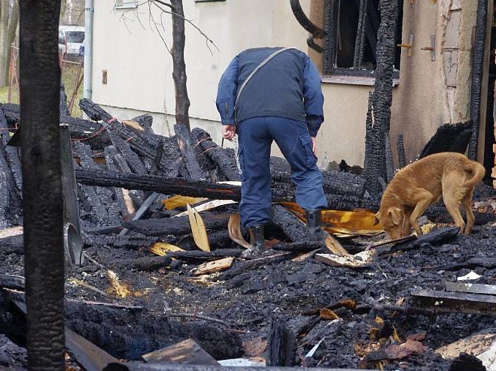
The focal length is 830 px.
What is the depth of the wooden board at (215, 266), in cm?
768.8
